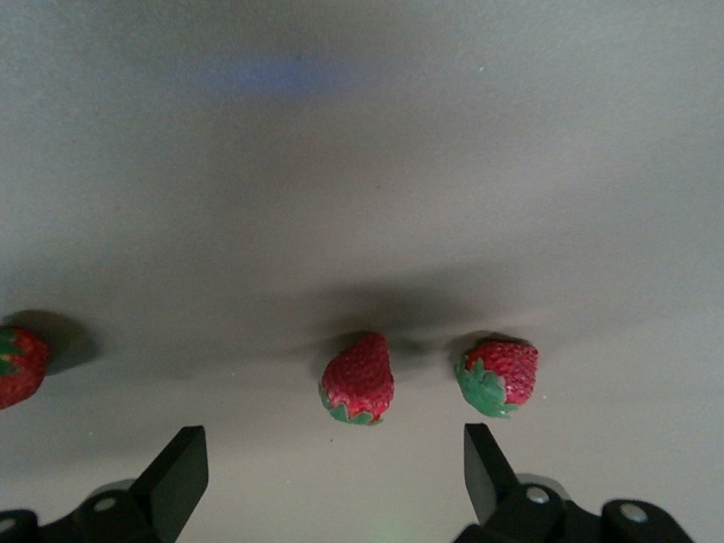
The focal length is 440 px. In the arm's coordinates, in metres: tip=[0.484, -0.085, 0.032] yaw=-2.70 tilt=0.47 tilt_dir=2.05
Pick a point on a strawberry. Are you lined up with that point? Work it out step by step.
Strawberry: at (358, 384)
Going straight down, the gripper lands at: (336, 403)
Gap right in the picture: about 0.009 m
Gap up in the picture: about 0.007 m
Picture right, in the arm's axes = (cos(yaw), sin(yaw)) = (cos(-2.70), sin(-2.70)) = (-0.904, -0.427)
Picture up, in the arm's axes = (-sin(yaw), cos(yaw)) = (0.427, -0.904)
Move = gap right * picture right + gap up * picture up = 0.009 * (-0.904, -0.427) + 0.007 * (0.427, -0.904) = (-0.005, -0.010) m
Goal = tip + move = (0.484, -0.085) + (-0.005, -0.010) = (0.479, -0.095) m
Length of the move = sqrt((-0.005)^2 + (-0.010)^2) = 0.011 m
Lined up (within 0.02 m)? 0.011 < 0.02, so yes
